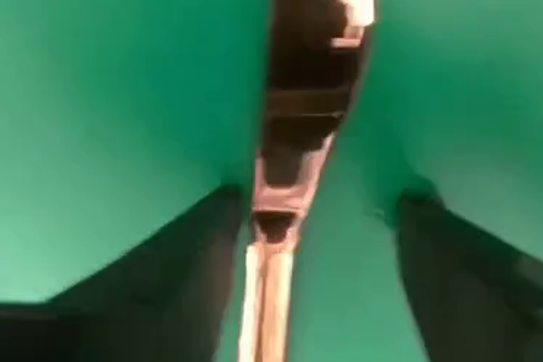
Give the straight-line distance between the knife at (302, 62) and the tool tip. (in inches) -> 1.3 in
